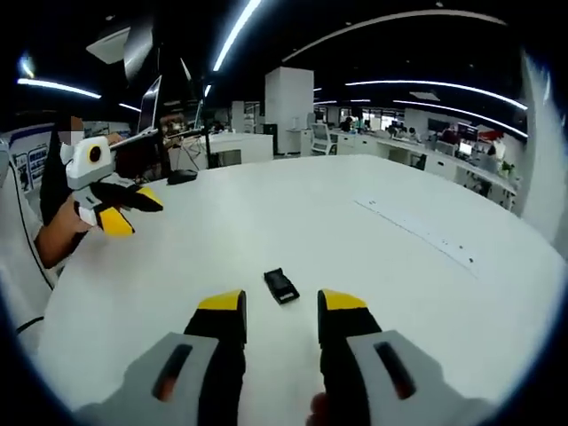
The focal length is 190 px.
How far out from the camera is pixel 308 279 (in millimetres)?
184

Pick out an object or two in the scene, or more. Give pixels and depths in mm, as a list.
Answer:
- plain white table [293, 213]: 314 mm
- buckle [280, 285]: 171 mm

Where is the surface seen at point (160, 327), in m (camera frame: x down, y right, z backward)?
(0.104, -0.112, -0.119)

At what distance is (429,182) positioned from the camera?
1.655ft

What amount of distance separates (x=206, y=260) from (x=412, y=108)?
6215mm

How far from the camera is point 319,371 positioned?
0.10 metres

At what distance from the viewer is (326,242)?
240 millimetres

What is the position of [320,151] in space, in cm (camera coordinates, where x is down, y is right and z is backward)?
(-110.4, 67.0, -321.9)

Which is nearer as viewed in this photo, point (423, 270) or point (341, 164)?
point (423, 270)

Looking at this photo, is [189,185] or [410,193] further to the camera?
[189,185]

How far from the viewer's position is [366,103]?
184.11 inches

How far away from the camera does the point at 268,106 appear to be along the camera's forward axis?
487.0cm

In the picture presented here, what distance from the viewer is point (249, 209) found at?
1.093 ft

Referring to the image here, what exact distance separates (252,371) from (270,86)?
580.7cm

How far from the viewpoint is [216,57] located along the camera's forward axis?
125.85 inches

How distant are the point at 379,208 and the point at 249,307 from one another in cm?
29.4

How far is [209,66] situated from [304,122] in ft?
9.98

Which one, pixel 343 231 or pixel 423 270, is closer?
pixel 423 270
